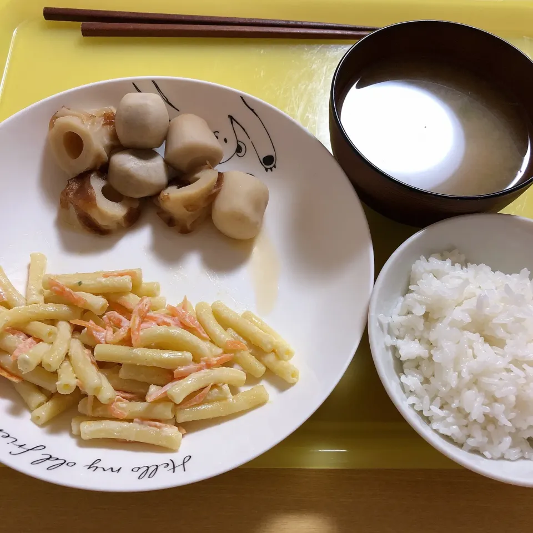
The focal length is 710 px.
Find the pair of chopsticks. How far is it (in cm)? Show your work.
Pixel: (198, 26)
Edges: (45, 18), (373, 29)
Size in the image = √((373 - 45)² + (29 - 18)²) = 328 px
Real size ≈ 20.2 cm
Depth = focal length · real size / size in the image = 710 · 20.2 / 328 = 43.7 cm
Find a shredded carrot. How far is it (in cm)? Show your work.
Pixel: (202, 365)
Edges: (174, 374), (232, 355)
Size in the image = √((232 - 174)² + (374 - 355)²) = 61 px
Real size ≈ 2.9 cm
Depth = focal length · real size / size in the image = 710 · 2.9 / 61 = 33.8 cm
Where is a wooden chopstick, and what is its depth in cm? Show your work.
Pixel: (184, 18)
Edges: (43, 13), (373, 29)
Size in the image = √((373 - 43)² + (29 - 13)²) = 330 px
Real size ≈ 20.4 cm
Depth = focal length · real size / size in the image = 710 · 20.4 / 330 = 43.9 cm
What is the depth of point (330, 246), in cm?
36.7
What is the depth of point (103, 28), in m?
0.430
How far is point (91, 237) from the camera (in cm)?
37.5
